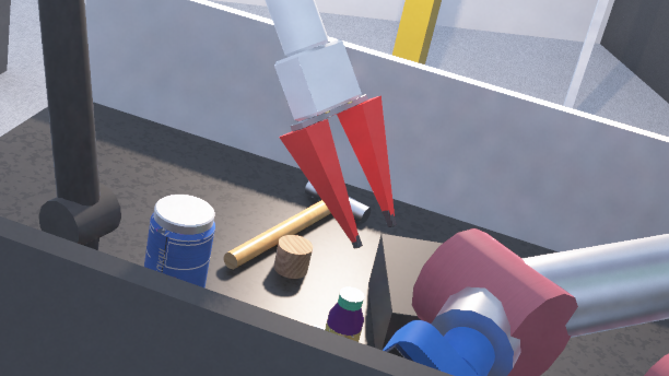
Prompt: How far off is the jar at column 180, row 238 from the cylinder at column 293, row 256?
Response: approximately 0.7 feet

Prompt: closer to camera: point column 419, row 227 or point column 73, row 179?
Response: point column 73, row 179

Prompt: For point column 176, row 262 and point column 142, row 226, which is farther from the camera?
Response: point column 142, row 226

